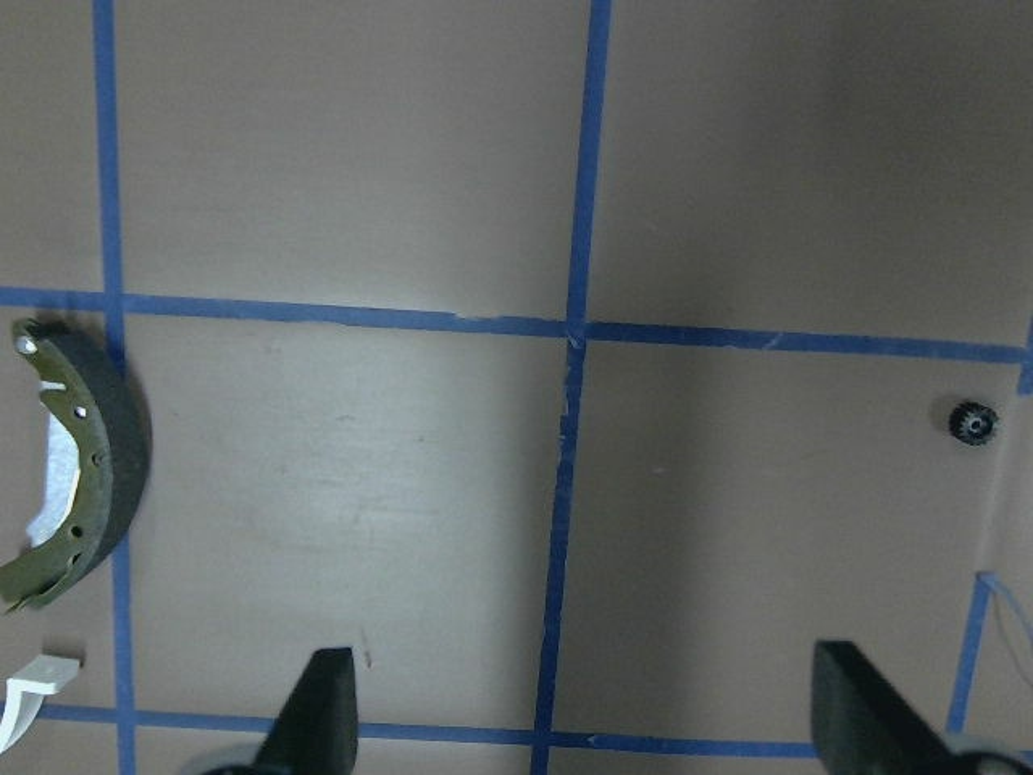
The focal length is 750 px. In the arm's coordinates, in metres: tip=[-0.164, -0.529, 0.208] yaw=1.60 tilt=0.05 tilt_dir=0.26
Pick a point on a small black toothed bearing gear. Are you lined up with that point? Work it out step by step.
Small black toothed bearing gear: at (974, 420)
Where the gripper would land: (542, 426)
Offset right in the picture ≈ 0.227 m
Offset up in the picture ≈ -0.003 m
Picture right, in the arm's axes = (cos(yaw), sin(yaw)) = (cos(1.60), sin(1.60)) = (-0.029, 1.000)
Picture up, in the arm's axes = (-sin(yaw), cos(yaw)) = (-1.000, -0.029)
Move = offset right × picture right + offset up × picture up = 0.227 × (-0.029, 1.000) + (-0.003) × (-1.000, -0.029) = (-0.004, 0.227) m
New position = tip + move = (-0.164, -0.529) + (-0.004, 0.227) = (-0.168, -0.302) m
Length of the move = √((-0.004)² + 0.227²) = 0.227 m
Lined up (within 0.02 m)? 0.227 ≥ 0.02, so no
